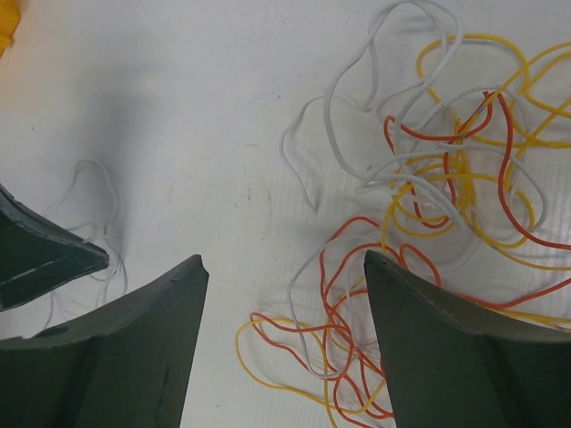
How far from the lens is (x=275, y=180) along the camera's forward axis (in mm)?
234

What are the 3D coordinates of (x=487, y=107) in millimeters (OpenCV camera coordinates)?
(94, -49, 163)

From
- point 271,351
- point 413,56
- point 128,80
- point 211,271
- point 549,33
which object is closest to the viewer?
point 549,33

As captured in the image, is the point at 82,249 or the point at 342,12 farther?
the point at 82,249

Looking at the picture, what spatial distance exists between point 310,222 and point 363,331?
0.072 meters

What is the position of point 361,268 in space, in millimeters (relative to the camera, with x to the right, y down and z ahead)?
(44, 32, 206)

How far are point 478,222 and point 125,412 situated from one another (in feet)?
0.551

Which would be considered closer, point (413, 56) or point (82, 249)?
point (413, 56)

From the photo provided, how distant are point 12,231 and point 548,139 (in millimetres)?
311

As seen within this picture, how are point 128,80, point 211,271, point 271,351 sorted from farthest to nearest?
point 128,80 > point 211,271 > point 271,351

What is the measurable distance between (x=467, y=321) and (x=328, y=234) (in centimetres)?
14.0

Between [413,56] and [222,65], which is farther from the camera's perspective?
[222,65]

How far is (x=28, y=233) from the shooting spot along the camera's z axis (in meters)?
0.241

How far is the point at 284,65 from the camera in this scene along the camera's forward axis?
0.228 m

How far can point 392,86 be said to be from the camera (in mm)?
194

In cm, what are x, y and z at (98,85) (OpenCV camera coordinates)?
(-17.2, -11.9, 32.8)

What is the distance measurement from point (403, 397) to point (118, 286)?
289mm

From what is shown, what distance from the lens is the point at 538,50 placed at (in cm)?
16.0

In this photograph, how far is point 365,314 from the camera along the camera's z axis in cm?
20.5

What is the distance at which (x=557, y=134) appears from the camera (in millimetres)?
158

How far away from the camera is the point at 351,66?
0.206m

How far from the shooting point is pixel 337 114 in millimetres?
211

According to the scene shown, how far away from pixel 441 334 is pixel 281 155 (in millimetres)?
171
